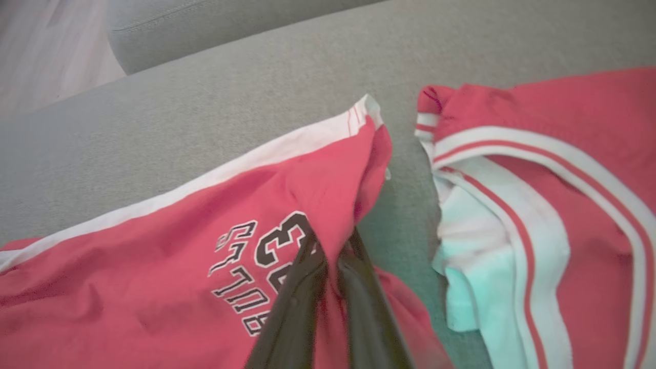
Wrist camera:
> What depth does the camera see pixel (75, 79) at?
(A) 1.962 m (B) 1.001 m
B
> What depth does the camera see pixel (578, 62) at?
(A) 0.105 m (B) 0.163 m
B
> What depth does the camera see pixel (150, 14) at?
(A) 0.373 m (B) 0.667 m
A
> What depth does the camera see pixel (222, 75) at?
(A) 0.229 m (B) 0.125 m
A
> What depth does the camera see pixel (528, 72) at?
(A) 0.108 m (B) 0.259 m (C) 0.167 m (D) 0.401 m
C
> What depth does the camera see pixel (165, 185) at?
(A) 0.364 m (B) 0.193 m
B
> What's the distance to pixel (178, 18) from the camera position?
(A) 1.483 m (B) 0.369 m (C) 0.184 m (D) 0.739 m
B
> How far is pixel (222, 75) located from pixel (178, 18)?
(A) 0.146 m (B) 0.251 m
B
